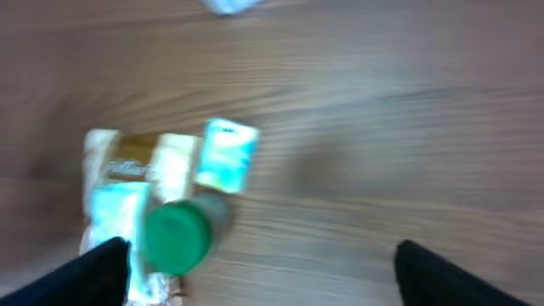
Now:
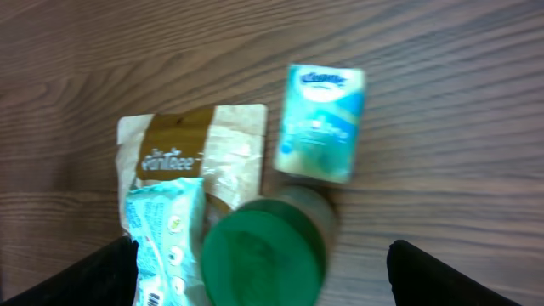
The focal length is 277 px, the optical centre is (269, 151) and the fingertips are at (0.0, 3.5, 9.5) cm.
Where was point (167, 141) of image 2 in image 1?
[124, 153]
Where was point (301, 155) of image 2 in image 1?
[210, 174]
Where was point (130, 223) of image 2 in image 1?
[94, 207]
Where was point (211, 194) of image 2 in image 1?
[153, 193]
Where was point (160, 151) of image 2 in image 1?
[120, 159]
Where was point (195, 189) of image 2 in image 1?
[143, 190]
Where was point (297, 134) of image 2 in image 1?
[209, 162]
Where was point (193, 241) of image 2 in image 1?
[138, 223]
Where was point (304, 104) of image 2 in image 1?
[214, 144]
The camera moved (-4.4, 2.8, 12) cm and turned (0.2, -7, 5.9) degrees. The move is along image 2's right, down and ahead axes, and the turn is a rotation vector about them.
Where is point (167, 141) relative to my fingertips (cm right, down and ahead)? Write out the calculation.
Same point in image 1: (124, 153)
Lens distortion: small
Without the rotation = (124, 153) rotated by (-0.2, 7, -5.9) degrees = (166, 166)
Parallax in y = 166 - 141 = 25 px
Pixels from centre = 166 - 151 = 15 px
Depth = (focal length × move down - pixels from centre × move ahead) / parallax = (277 × 2.8 - 15 × 12) / 25 = (775.6 - 180) / 25 = 595.6 / 25 = 23.8 cm
Right of the camera = (x - centre x) × depth / focal length = (167 - 269) × 23.8 / 277 = -8.8 cm
Down from the camera = (y - centre y) × depth / focal length = (141 - 151) × 23.8 / 277 = -0.9 cm
From the fingertips = (right, down, depth) - fingertips = (-8.8, -0.9, 23.8) - (0.0, 3.5, 9.5) = (-8.8, -4.4, 14.3) cm
Is that point where the fingertips would close? no
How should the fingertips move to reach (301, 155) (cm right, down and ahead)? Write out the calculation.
Same point in image 1: (210, 174)
Lens distortion: small
Without the rotation = (210, 174) rotated by (-0.2, 7, -5.9) degrees = (247, 179)
Parallax in x = 247 - 301 = -54 px
Pixels from centre = 247 - 269 = -22 px
Depth = (focal length × move right - pixels from centre × move ahead) / parallax = (277 × (-4.4) - (-22) × 12) / (-54) = (-1218.8 - (-264)) / (-54) = -954.8 / (-54) = 17.7 cm
Right of the camera = (x - centre x) × depth / focal length = (301 - 269) × 17.7 / 277 = 2.0 cm
Down from the camera = (y - centre y) × depth / focal length = (155 - 151) × 17.7 / 277 = 0.3 cm
From the fingertips = (right, down, depth) - fingertips = (2.0, 0.3, 17.7) - (0.0, 3.5, 9.5) = (2.0, -3.2, 8.2) cm
Is that point where the fingertips would close? no
